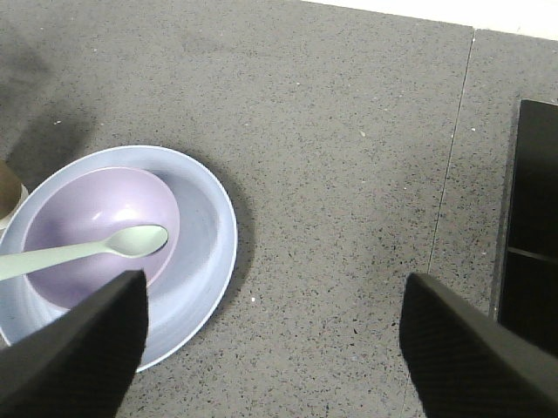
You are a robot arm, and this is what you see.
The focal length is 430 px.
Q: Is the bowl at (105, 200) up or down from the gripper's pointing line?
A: Down.
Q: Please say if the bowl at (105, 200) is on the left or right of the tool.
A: Left.
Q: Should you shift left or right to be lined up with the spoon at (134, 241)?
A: Left.
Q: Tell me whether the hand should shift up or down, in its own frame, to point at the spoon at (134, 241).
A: Down.
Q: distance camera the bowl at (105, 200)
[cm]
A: 42.9 centimetres.
